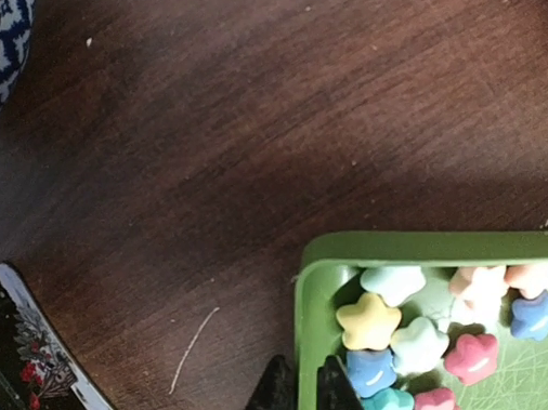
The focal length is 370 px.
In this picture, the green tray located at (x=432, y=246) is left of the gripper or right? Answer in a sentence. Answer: To reach the green tray located at (x=432, y=246), the hand has to go right.
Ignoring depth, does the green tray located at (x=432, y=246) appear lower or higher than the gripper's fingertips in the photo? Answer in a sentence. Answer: In the photo, the green tray located at (x=432, y=246) appears higher than the gripper's fingertips.
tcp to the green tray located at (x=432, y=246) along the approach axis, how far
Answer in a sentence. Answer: To be level with the green tray located at (x=432, y=246), the gripper must still advance 33 mm.
